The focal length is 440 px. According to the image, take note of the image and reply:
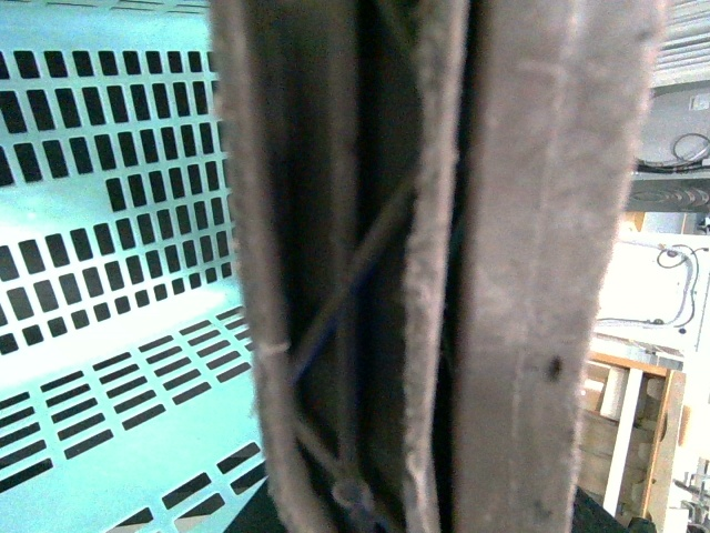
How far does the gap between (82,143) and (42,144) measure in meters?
0.019

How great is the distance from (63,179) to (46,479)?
6.10 inches

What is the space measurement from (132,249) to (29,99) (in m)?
0.096

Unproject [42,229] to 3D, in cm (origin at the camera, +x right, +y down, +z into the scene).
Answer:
(-17.4, -2.4, 24.6)

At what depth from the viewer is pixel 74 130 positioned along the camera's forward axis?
0.239 meters

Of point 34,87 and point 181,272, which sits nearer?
point 34,87

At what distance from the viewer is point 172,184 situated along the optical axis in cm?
28.5

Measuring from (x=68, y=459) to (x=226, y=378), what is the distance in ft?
0.295

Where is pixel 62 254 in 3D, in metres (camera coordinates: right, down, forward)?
(-0.170, -0.010, 0.256)

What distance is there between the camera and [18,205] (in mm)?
236

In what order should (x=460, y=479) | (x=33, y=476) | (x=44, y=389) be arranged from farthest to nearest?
1. (x=44, y=389)
2. (x=33, y=476)
3. (x=460, y=479)

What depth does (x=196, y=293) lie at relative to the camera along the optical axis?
1.061ft

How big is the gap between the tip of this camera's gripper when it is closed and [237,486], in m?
0.155

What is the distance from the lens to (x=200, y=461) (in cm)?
22.3

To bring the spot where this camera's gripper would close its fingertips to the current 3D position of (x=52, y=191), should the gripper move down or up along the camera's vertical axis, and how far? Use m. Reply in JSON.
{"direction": "up", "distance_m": 0.066}

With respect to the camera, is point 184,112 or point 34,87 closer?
point 34,87

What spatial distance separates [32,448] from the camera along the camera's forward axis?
0.227 m

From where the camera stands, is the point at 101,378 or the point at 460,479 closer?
the point at 460,479

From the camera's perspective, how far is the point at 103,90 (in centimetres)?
24.3

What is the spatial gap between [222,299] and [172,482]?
0.501 ft

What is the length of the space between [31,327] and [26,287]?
25 millimetres

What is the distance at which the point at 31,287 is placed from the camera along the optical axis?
9.93 inches

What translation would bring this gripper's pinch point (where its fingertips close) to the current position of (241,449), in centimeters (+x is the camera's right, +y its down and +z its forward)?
(-6.8, 7.2, 13.1)

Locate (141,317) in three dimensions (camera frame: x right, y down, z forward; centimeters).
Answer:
(-14.4, 3.0, 29.8)

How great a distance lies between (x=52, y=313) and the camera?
26.2 centimetres

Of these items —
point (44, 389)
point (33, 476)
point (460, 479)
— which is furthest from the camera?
point (44, 389)

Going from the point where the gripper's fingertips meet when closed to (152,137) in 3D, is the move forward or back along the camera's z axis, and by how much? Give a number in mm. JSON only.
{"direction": "forward", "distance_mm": 166}
